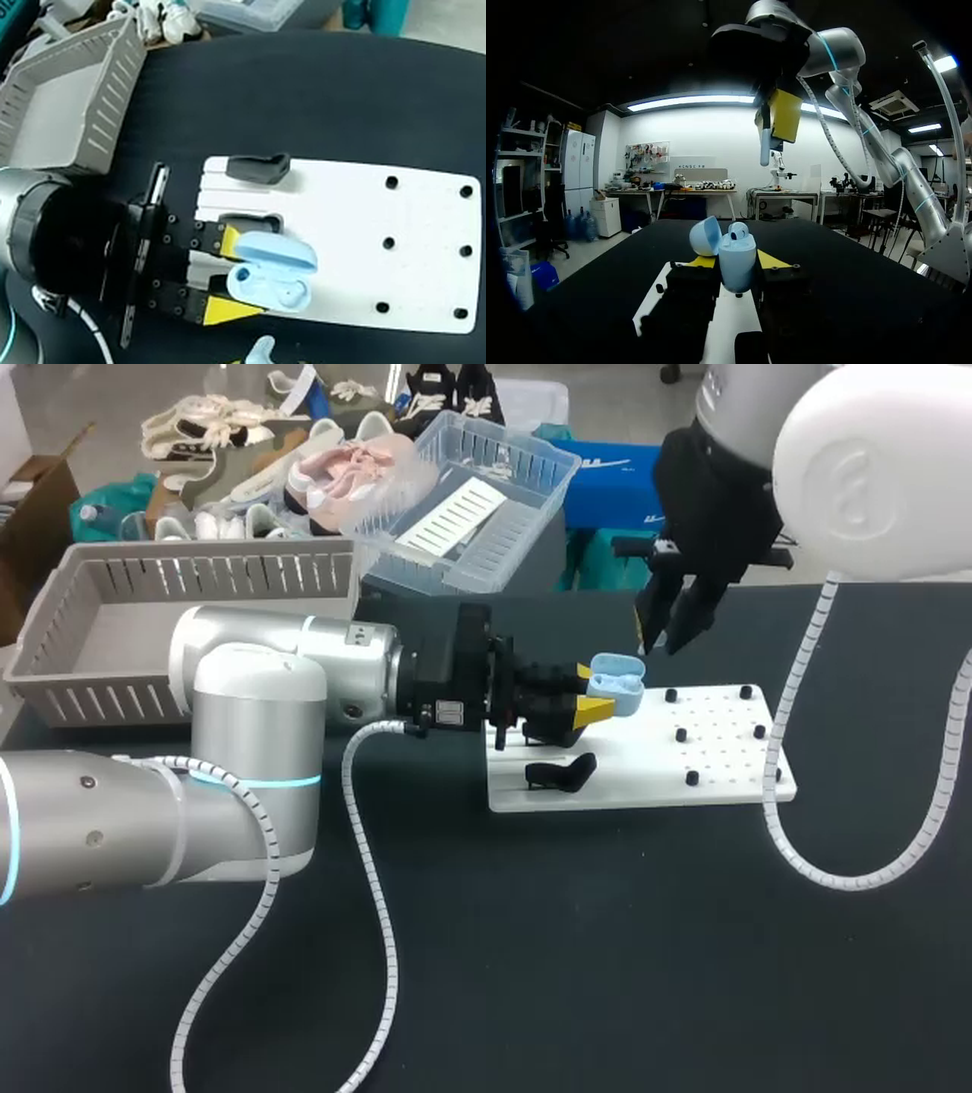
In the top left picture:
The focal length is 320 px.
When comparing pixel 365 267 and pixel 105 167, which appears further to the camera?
pixel 105 167

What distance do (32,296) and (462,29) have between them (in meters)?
1.809

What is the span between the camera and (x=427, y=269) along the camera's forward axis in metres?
0.257

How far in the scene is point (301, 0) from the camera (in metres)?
0.591

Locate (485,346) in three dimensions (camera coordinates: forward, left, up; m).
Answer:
(0.217, -0.239, -0.152)

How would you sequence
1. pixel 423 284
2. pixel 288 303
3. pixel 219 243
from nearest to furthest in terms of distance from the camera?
pixel 288 303 < pixel 219 243 < pixel 423 284

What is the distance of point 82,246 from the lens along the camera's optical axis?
0.589ft

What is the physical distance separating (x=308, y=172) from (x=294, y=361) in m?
0.192

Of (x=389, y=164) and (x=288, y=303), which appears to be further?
(x=389, y=164)

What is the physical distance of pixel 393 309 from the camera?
0.835 feet

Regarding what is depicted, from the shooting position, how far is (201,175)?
0.369 m

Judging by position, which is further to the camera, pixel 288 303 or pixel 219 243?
pixel 219 243

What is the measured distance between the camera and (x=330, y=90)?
1.171 feet

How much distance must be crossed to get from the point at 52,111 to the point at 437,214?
62.8 cm

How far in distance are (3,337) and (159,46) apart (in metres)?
0.798

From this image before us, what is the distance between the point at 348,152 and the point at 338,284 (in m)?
0.138

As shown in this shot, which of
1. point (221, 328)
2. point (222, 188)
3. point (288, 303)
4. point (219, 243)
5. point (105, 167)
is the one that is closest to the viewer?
point (288, 303)

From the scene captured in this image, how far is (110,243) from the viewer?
208mm

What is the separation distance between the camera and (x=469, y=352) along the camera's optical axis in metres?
0.220

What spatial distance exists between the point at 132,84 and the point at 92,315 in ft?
1.096

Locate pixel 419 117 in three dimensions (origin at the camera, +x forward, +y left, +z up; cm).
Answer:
(31.5, -19.3, 8.0)

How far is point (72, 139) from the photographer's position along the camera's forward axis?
18.60 inches

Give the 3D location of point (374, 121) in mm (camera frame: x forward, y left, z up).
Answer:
(328, -141, 71)
